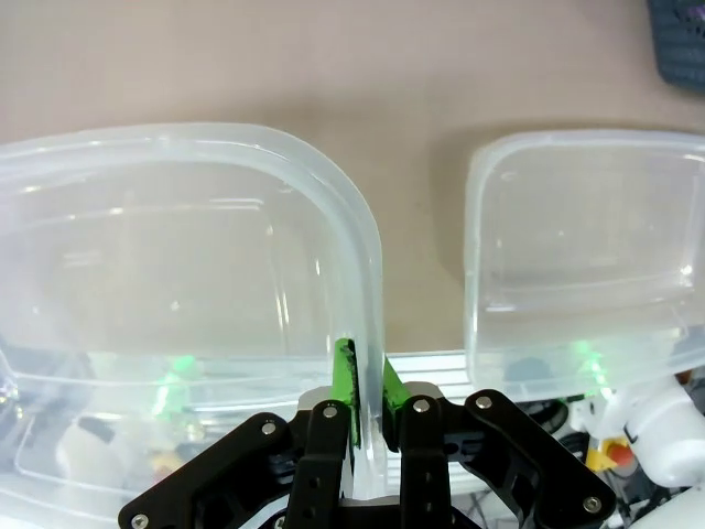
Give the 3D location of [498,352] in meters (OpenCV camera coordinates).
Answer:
(0.153, 0.084, 0.397)

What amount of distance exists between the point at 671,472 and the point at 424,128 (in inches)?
20.04

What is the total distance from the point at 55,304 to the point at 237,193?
0.295 metres

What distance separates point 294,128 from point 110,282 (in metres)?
0.255

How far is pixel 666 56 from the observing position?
0.782ft

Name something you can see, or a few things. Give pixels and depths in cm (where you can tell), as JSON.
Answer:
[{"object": "resting tub", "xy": [584, 220], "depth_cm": 33.0}, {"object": "held tub", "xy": [165, 243]}]

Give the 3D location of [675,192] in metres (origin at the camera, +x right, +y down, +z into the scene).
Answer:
(0.328, -0.081, 0.307)

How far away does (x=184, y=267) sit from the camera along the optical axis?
357mm

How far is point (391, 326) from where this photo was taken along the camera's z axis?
0.390m

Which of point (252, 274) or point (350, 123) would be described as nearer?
point (350, 123)

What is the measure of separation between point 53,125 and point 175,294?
231mm

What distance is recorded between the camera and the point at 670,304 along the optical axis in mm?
360

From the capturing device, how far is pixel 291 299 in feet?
1.155

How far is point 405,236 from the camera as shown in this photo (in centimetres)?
34.9

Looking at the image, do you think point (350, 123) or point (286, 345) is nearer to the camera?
point (350, 123)

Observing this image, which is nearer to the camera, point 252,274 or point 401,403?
point 401,403

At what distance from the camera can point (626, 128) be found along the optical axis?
288mm

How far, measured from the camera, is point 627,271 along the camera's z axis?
1.139ft
